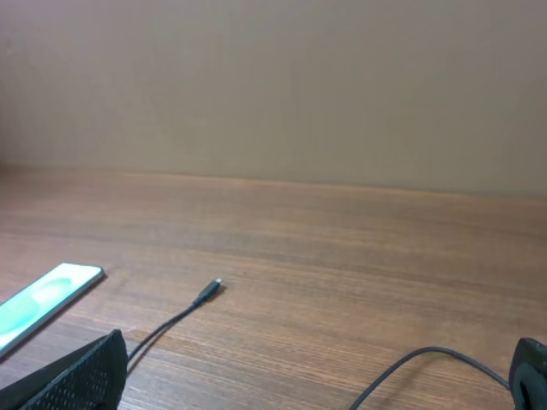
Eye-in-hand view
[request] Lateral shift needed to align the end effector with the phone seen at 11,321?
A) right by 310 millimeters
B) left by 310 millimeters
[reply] B) left by 310 millimeters
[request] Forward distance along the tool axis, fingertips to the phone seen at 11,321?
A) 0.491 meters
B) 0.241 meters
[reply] B) 0.241 meters
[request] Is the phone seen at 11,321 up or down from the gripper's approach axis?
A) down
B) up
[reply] A) down
